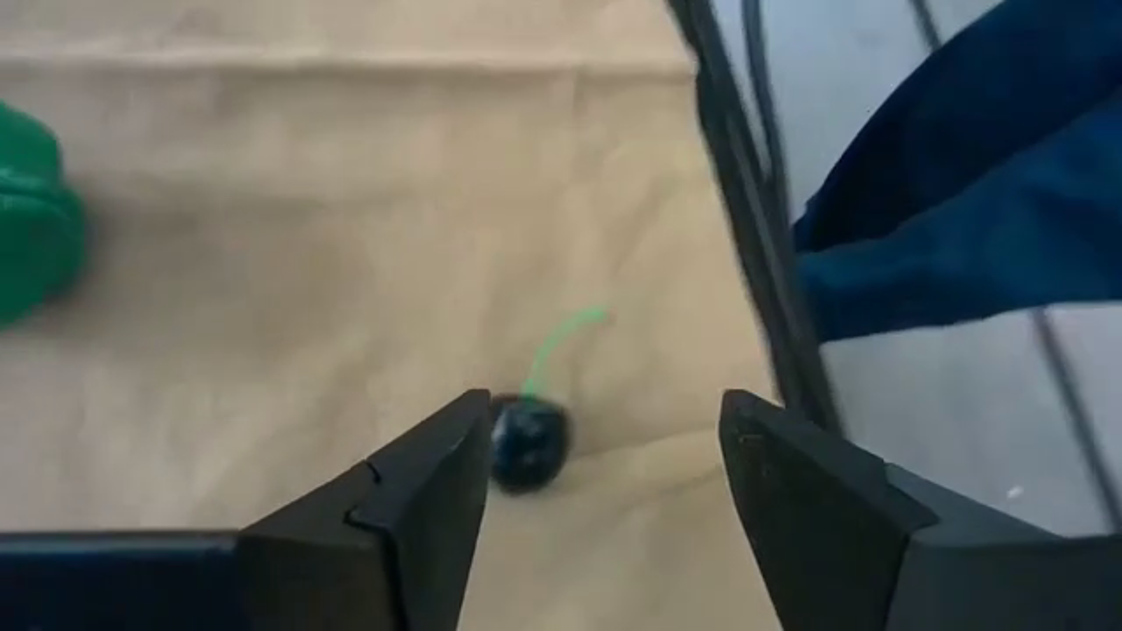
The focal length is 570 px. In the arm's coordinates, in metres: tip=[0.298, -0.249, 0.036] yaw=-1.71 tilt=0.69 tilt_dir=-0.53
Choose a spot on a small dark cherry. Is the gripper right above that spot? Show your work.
Small dark cherry: pixel (525, 444)
Where the gripper would land: (568, 433)
Gap right in the image: about -0.011 m
Gap up in the image: about -0.003 m
Image right, in the arm's axes = (cos(yaw), sin(yaw)) = (cos(-1.71), sin(-1.71)) = (-0.139, -0.990)
Image up, in the arm's axes = (-sin(yaw), cos(yaw)) = (0.990, -0.139)
Move = gap right * image right + gap up * image up = -0.011 * (-0.139, -0.990) + (-0.003) * (0.990, -0.139) = (-0.001, 0.011) m
Target = tip + move = (0.298, -0.249) + (-0.001, 0.011) = (0.297, -0.238) m
Distance to move = sqrt((-0.001)^2 + 0.011^2) = 0.011 m
Lined up (within 0.02 m)? 0.011 < 0.02, so yes
